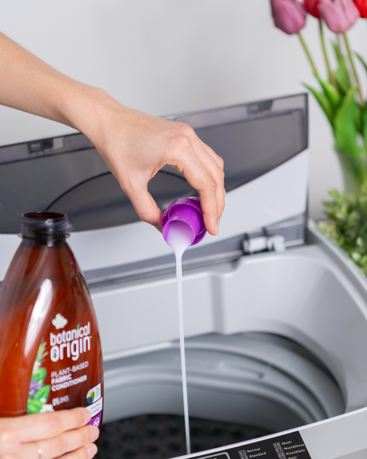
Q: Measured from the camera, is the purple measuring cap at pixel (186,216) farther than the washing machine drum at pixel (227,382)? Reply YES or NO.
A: NO
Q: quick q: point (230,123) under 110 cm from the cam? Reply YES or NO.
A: YES
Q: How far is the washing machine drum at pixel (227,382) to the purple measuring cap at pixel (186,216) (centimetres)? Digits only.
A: 29.2
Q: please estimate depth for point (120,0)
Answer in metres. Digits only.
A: 0.995
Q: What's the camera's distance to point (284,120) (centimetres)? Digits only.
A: 82.6
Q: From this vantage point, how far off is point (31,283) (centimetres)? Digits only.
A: 60.4
